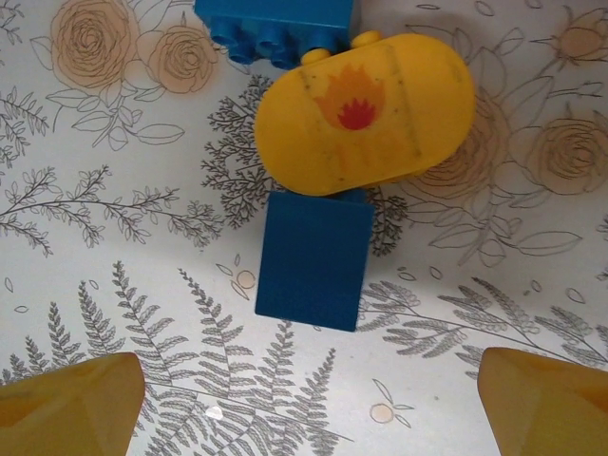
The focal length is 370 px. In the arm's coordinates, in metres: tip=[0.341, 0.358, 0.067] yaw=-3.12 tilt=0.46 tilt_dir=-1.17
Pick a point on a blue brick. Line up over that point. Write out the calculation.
Blue brick: at (277, 30)
Spot straight below the gripper: (333, 318)
Error right in the picture: about -0.012 m
Error up in the picture: about 0.096 m
Picture right, in the arm's axes = (cos(yaw), sin(yaw)) = (cos(-3.12), sin(-3.12)) = (-1.000, -0.022)
Picture up, in the arm's axes = (-sin(yaw), cos(yaw)) = (0.022, -1.000)
Move = error right * picture right + error up * picture up = -0.012 * (-1.000, -0.022) + 0.096 * (0.022, -1.000) = (0.014, -0.096) m
Goal = tip + move = (0.341, 0.358) + (0.014, -0.096) = (0.355, 0.262) m
Distance to move = sqrt(0.014^2 + (-0.096)^2) = 0.097 m
Lined up before the move (within 0.02 m)? 0.097 >= 0.02, so no
